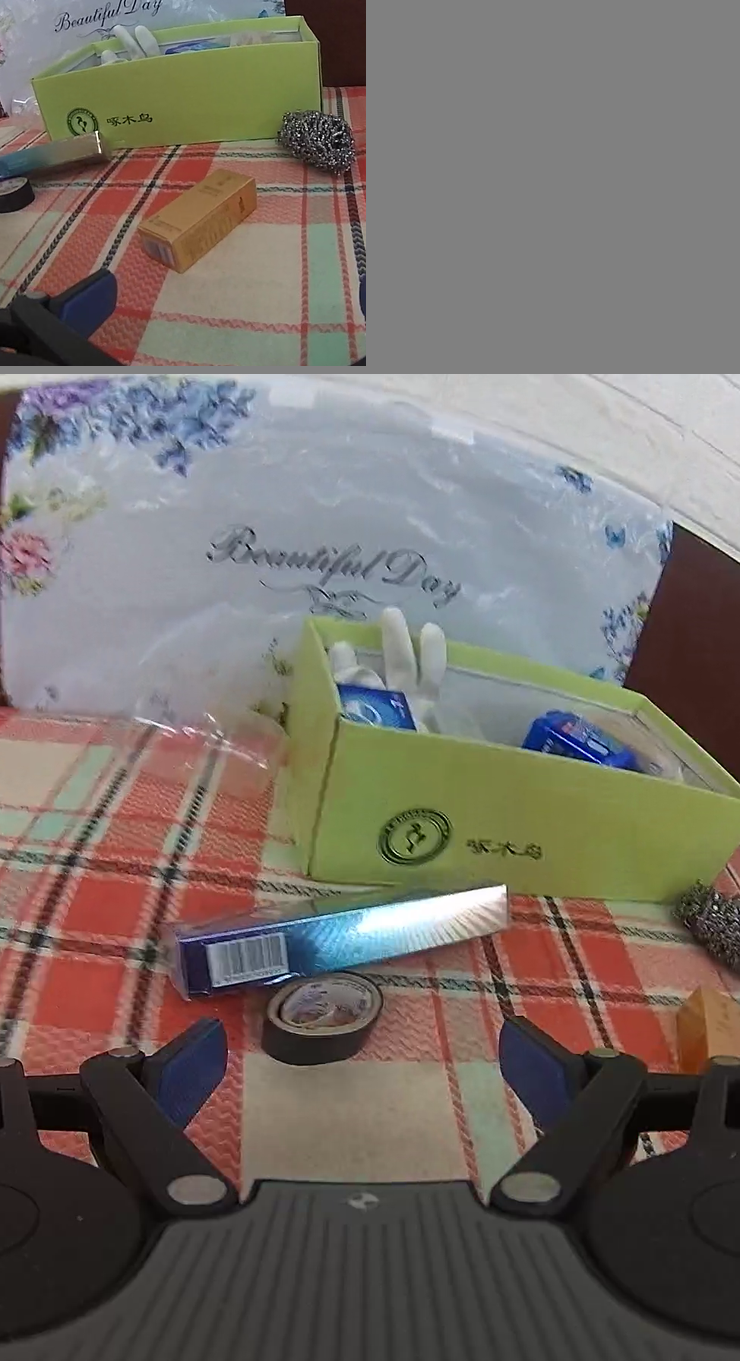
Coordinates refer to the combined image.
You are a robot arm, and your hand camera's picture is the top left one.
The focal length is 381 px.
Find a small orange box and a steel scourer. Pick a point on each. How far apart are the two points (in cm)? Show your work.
Small orange box: pixel (198, 218), depth ≈ 21.8 cm
Steel scourer: pixel (316, 140), depth ≈ 28.1 cm
Offset across the image ≈ 9.7 cm
Depth offset = 28.1 - 21.8 = 6.3 cm
Total distance = √(offset across the image² + depth offset²) = √(9.7² + 6.3²) = 11.6 cm
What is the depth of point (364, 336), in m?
0.163
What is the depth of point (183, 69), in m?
0.315
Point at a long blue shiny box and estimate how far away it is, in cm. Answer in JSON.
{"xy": [57, 157], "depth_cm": 30.6}
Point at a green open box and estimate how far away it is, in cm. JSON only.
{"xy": [185, 105], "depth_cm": 33.4}
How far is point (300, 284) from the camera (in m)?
0.198
